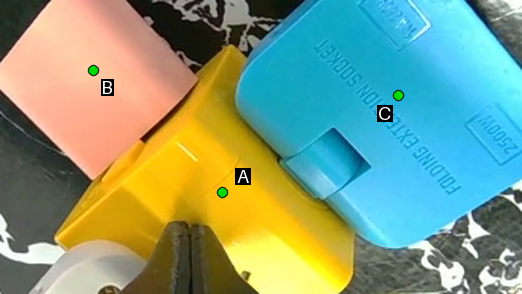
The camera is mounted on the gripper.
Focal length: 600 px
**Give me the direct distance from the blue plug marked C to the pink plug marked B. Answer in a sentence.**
The segment joining the blue plug marked C and the pink plug marked B has a length of 7.7 centimetres.

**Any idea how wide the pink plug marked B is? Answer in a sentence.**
The pink plug marked B is approximately 4.2 centimetres in width.

